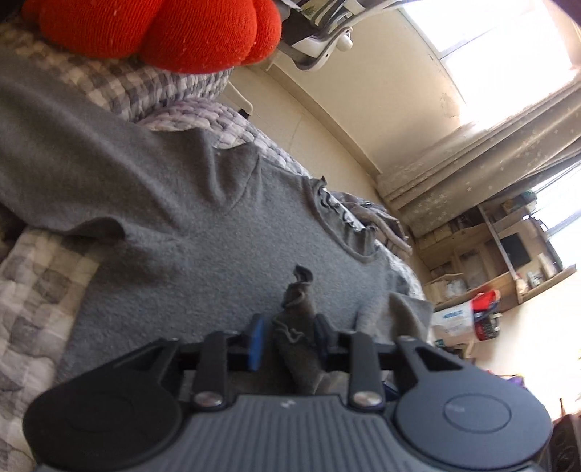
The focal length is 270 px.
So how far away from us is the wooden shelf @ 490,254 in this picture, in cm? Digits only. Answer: 184.8
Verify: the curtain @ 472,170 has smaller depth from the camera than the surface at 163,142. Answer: No
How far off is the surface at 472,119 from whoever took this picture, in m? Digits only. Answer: 1.532
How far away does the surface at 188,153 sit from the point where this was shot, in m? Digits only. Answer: 0.196
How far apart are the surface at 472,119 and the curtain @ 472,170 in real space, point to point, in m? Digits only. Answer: 0.417
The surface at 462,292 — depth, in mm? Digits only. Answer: 1718
